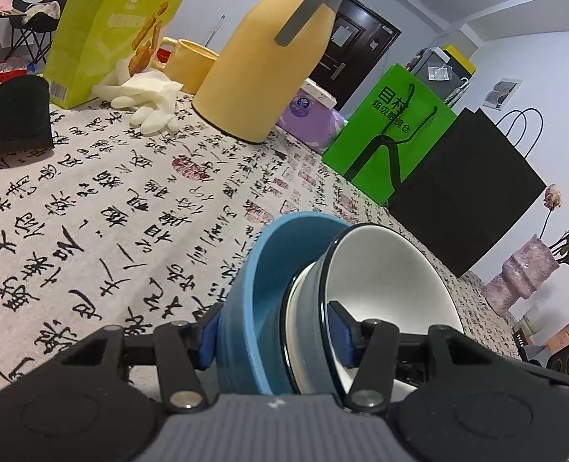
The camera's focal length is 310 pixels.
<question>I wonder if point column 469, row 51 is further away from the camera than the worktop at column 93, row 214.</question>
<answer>yes</answer>
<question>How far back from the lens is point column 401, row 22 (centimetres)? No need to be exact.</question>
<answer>374 centimetres.</answer>
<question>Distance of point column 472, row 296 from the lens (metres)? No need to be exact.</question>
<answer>It's roughly 0.68 metres from the lens.</answer>
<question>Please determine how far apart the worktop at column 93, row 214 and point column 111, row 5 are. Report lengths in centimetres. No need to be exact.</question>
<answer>Just about 22 centimetres.</answer>
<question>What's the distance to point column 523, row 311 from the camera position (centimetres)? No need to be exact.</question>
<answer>Roughly 94 centimetres from the viewpoint.</answer>
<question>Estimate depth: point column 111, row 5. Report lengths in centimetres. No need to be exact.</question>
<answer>Around 21 centimetres.</answer>
